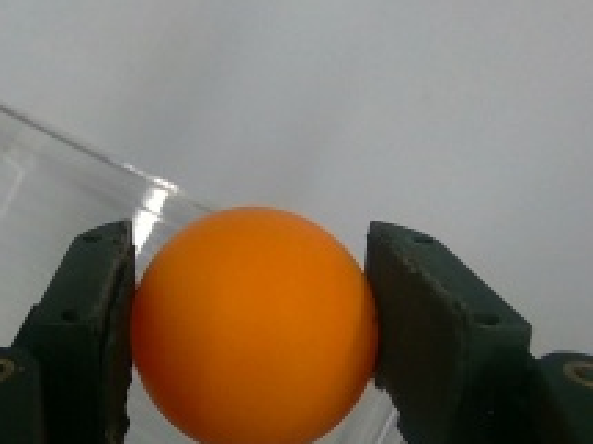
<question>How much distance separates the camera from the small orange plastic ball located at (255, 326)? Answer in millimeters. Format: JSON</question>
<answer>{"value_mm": 76}</answer>
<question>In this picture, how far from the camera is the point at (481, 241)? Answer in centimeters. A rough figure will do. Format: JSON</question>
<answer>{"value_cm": 28}</answer>
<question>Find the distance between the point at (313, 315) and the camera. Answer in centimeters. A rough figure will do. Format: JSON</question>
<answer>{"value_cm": 8}</answer>
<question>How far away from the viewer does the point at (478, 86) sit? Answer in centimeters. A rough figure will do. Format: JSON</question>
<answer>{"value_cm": 30}</answer>
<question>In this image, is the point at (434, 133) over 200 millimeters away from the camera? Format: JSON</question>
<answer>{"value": true}</answer>
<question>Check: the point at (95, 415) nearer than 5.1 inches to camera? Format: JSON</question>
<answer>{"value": true}</answer>
